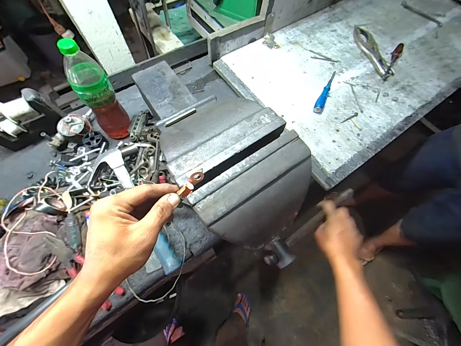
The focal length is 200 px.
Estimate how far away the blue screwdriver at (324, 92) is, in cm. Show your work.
Edges: (334, 71), (318, 113)
Actual size parallel to the image plane ~ 15.2 cm
Apparent size = sqrt((334 - 318)**2 + (113 - 71)**2) = 45 px
Depth = focal length * actual size / apparent size = 200 * 15.2 / 45 = 67.6 cm
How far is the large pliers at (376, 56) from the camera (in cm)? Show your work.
Edges: (355, 26), (388, 77)
Actual size parallel to the image plane ~ 22.9 cm
Apparent size = sqrt((388 - 355)**2 + (77 - 26)**2) = 61 px
Depth = focal length * actual size / apparent size = 200 * 22.9 / 61 = 75.1 cm
